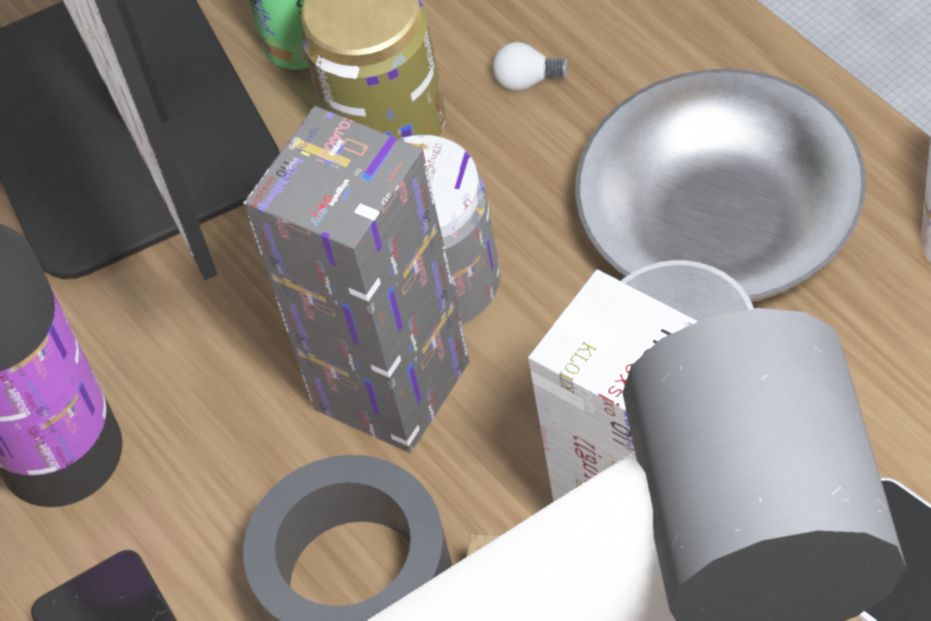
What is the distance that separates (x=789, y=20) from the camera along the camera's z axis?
2623 millimetres

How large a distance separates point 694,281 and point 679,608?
66.7 cm

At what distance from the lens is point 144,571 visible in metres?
1.274

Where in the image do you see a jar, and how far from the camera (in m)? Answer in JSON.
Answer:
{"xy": [374, 64], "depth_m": 1.338}

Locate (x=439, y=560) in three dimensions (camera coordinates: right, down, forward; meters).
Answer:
(-0.014, 0.137, 1.213)

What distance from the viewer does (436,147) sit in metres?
1.292

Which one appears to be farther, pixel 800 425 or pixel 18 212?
pixel 18 212

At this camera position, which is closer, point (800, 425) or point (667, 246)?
point (800, 425)

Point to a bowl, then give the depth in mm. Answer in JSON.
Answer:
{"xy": [722, 179], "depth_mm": 1382}

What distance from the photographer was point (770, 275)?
4.377 feet

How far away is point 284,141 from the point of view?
4.738 ft

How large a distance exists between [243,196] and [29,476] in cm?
24.0

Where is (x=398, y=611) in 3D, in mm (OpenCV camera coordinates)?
(-21, 92, 677)

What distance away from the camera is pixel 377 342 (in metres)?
1.203

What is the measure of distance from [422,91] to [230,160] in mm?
141

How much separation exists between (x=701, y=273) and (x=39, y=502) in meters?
0.412

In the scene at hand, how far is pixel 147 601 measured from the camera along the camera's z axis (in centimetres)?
126.4

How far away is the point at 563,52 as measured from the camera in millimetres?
1457

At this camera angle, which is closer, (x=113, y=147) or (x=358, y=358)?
(x=358, y=358)
